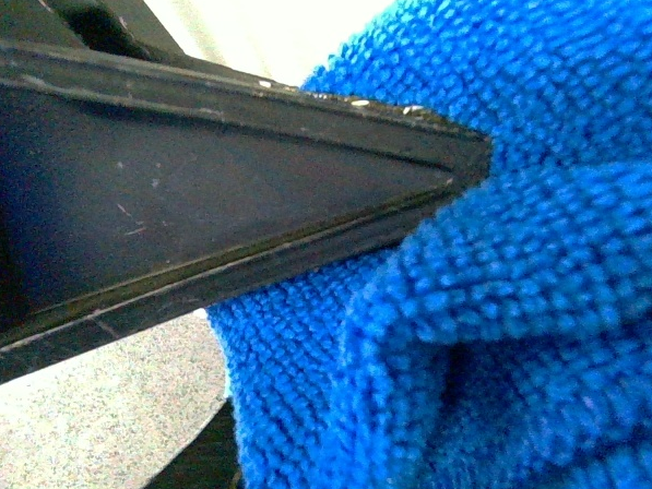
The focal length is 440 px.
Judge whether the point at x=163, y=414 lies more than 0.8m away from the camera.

no

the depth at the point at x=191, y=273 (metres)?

0.071m

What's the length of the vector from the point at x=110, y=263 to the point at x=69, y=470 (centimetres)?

48.2cm

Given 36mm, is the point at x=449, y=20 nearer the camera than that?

no

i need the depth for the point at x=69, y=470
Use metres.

0.436m

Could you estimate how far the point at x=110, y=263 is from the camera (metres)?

0.073m

